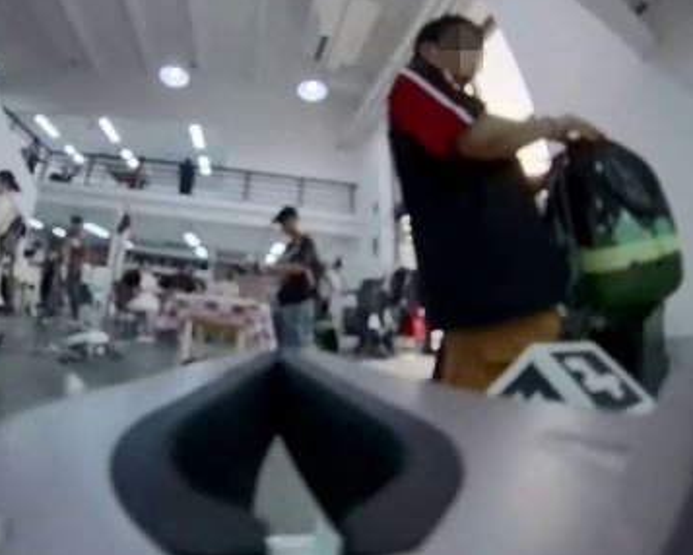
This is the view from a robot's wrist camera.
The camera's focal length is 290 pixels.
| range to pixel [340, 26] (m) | 3.62 |
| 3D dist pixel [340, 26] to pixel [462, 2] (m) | 1.92 |
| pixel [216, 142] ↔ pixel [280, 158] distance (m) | 1.66 |
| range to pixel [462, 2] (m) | 2.89 |
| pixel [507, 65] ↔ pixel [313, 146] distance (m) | 4.41 |
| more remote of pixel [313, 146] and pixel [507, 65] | pixel [313, 146] |
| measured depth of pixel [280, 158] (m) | 6.02 |
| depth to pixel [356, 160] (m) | 6.70 |
